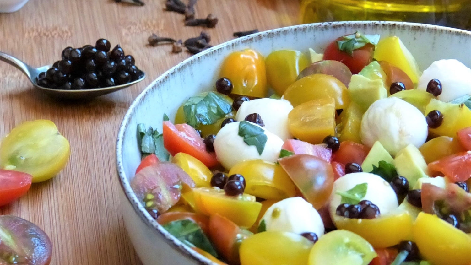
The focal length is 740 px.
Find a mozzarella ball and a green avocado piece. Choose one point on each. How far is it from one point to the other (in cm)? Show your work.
Mozzarella ball: pixel (372, 194), depth ≈ 26.2 cm
Green avocado piece: pixel (410, 164), depth ≈ 27.4 cm
Gap in the image plane ≈ 1.9 cm
Depth gap = 27.4 - 26.2 = 1.2 cm
Distance = √(gap in the image plane² + depth gap²) = √(1.9² + 1.2²) = 2.2 cm
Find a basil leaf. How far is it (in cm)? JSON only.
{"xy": [190, 235], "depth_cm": 24.6}
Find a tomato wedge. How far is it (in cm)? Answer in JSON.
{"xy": [186, 142], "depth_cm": 28.8}
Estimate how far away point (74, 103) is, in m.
0.375
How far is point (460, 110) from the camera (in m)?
0.289
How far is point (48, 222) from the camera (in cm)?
29.9
